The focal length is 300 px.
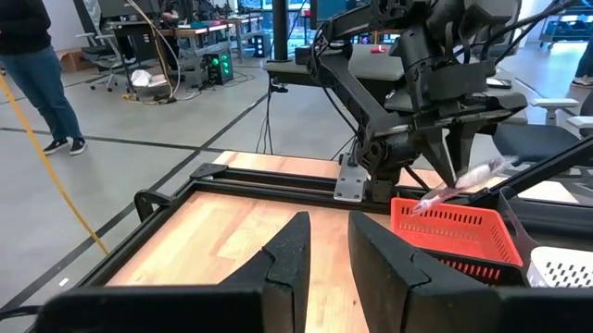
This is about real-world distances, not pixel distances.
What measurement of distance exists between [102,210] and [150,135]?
127.4 cm

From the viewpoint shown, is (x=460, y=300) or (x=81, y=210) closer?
(x=460, y=300)

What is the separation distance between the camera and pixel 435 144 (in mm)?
354

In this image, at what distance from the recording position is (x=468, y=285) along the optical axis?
58 millimetres

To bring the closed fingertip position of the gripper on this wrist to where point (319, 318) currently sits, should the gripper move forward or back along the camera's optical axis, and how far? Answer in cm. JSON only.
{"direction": "forward", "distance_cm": 24.6}

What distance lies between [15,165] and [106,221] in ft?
4.716

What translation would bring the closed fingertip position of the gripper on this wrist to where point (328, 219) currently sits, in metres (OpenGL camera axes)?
(0.041, -0.067, -0.406)

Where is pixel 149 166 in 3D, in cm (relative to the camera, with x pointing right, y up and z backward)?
(-124.7, 2.8, -249.5)

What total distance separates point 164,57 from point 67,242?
312.8 cm

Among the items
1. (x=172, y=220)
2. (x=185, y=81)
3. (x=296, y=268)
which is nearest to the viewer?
(x=296, y=268)

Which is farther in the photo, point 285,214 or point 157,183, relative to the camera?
point 157,183

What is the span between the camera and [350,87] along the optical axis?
542 millimetres

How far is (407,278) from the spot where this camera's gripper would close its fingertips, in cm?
5.0

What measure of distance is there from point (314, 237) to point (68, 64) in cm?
636.2

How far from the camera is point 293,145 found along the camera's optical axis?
2752 millimetres

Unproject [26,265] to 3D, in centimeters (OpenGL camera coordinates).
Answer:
(-143.0, -50.8, -155.9)

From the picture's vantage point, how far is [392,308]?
0.067 metres

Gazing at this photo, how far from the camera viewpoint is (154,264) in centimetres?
43.3

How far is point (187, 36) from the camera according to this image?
3984mm

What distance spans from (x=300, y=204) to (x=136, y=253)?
0.277 meters

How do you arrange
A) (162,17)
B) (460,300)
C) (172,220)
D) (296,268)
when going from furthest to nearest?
1. (162,17)
2. (172,220)
3. (296,268)
4. (460,300)

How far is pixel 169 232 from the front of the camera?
490 mm

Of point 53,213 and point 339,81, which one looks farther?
point 53,213

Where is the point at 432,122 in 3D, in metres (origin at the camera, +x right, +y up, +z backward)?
(0.157, 0.055, -0.351)

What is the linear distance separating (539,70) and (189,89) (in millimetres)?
4924

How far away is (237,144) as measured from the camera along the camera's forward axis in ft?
9.209

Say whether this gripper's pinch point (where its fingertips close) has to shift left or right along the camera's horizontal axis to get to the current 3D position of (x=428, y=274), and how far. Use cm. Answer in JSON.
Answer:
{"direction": "right", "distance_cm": 1.7}
